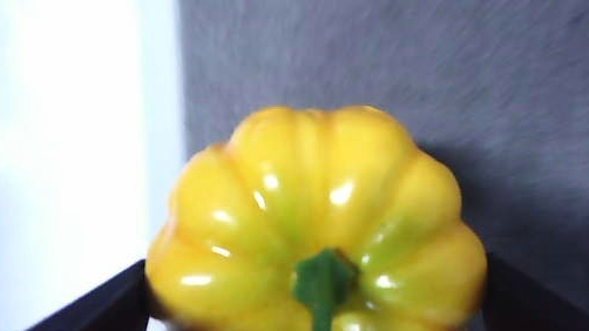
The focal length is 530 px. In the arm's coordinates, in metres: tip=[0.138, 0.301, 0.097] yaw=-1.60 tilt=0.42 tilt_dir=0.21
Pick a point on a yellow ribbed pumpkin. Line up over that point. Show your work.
Yellow ribbed pumpkin: pixel (317, 269)
Going straight down, the gripper lands at: (318, 275)
Error right in the picture: about 0.002 m
Error up in the picture: about 0.007 m
Picture right, in the arm's axes = (cos(yaw), sin(yaw)) = (cos(-1.60), sin(-1.60)) = (-0.029, -1.000)
Picture up, in the arm's axes = (-sin(yaw), cos(yaw)) = (1.000, -0.029)
Move = error right * picture right + error up * picture up = 0.002 * (-0.029, -1.000) + 0.007 * (1.000, -0.029) = (0.007, -0.002) m
New position = tip + move = (0.138, 0.301) + (0.007, -0.002) = (0.145, 0.299) m
Length of the move = sqrt(0.007^2 + (-0.002)^2) = 0.007 m
Lined up before the move (within 0.02 m)? 0.007 < 0.02, so yes
